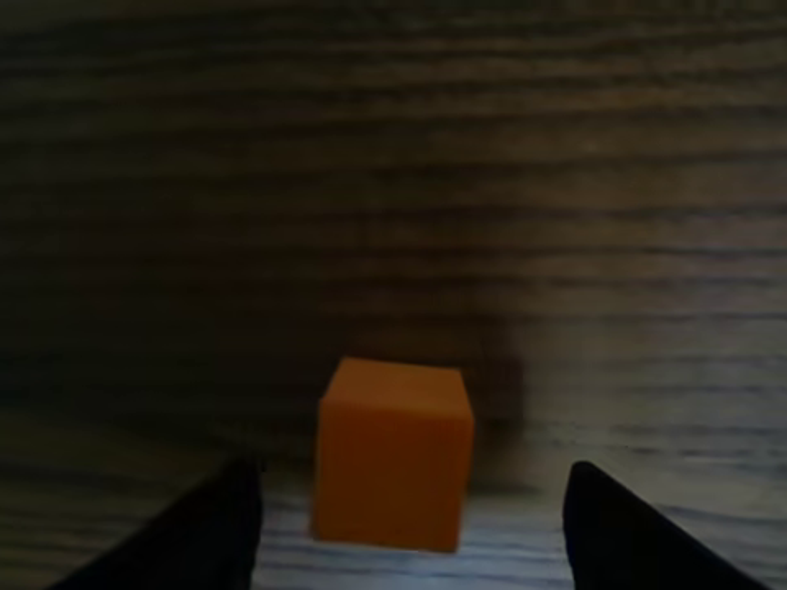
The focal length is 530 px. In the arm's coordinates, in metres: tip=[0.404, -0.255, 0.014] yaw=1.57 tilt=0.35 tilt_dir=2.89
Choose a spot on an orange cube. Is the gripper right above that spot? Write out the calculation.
Orange cube: at (394, 444)
Going straight down, the gripper lands at: (407, 492)
Offset right in the image ≈ -0.003 m
Offset up in the image ≈ 0.013 m
Image right, in the arm's axes = (cos(yaw), sin(yaw)) = (cos(1.57), sin(1.57)) = (0.001, 1.000)
Image up, in the arm's axes = (-sin(yaw), cos(yaw)) = (-1.000, 0.001)
Move = offset right × image right + offset up × image up = -0.003 × (0.001, 1.000) + 0.013 × (-1.000, 0.001) = (-0.013, -0.003) m
Target = tip + move = (0.404, -0.255) + (-0.013, -0.003) = (0.391, -0.258) m
Distance to move = √((-0.013)² + (-0.003)²) = 0.013 m
Lined up (within 0.02 m)? 0.013 < 0.02, so yes
